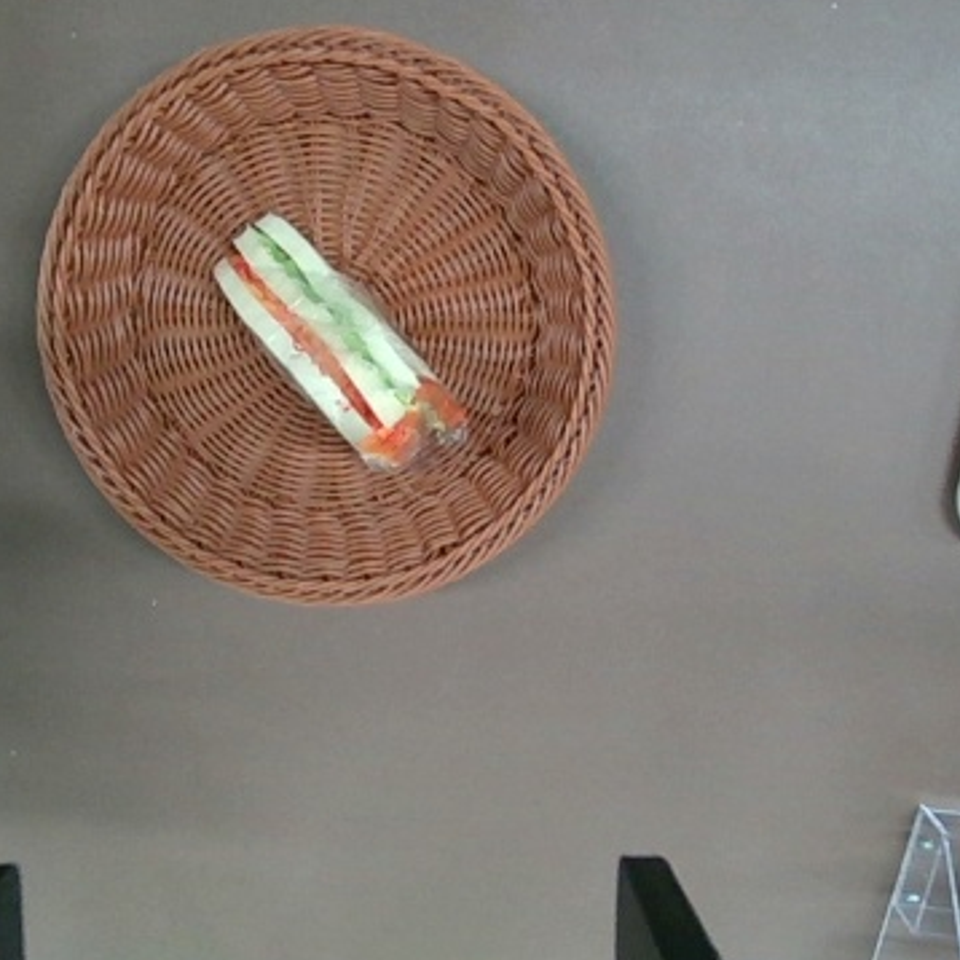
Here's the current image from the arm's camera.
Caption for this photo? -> Wrapped sandwich in a round wicker basket
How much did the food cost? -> I can't tell its price from the photo.
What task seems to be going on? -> The gripper seems to be picking up food from a container or placing it there.
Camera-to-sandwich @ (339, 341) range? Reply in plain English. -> Maybe 49.9 centimeters.
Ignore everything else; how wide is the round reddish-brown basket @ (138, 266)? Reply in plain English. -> Something like 29.3 centimeters.
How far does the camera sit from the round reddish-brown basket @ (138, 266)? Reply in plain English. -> 55.5 centimeters or so.
